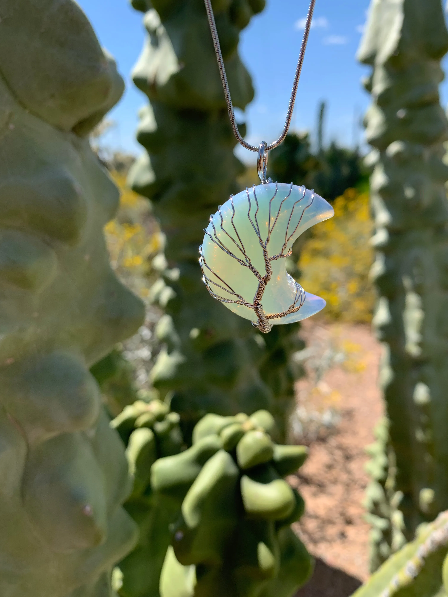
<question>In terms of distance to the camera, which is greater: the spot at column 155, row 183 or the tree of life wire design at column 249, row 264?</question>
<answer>spot at column 155, row 183</answer>
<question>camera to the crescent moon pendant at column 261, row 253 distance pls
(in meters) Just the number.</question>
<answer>0.207</answer>
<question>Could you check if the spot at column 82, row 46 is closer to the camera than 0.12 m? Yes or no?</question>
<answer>no</answer>
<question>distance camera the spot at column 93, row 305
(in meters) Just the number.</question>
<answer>0.219</answer>
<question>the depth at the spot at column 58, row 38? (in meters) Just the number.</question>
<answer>0.208</answer>
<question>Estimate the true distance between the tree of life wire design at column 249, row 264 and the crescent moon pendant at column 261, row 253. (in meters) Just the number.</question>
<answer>0.004</answer>
